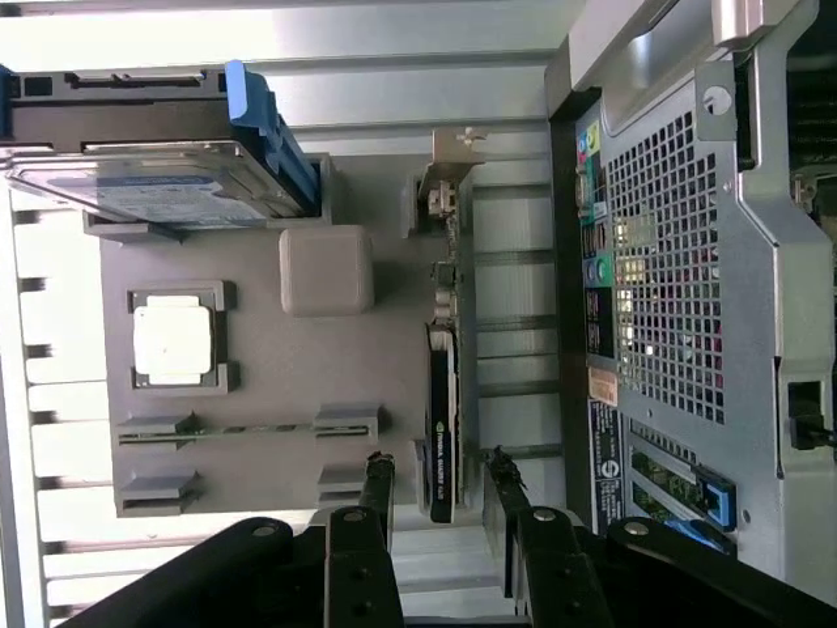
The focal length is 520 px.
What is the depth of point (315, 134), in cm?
30.6
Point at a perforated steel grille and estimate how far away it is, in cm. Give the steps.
Location: (661, 189)
Edges: (660, 129), (669, 403)
Apparent span = √((669 − 660)² + (403 − 129)²) = 274 px
Physical span ≈ 11.0 cm
Distance from the camera = focal length × physical span / apparent span = 520 × 11.0 / 274 = 20.9 cm
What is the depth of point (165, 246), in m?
0.296
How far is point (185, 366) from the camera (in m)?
0.285
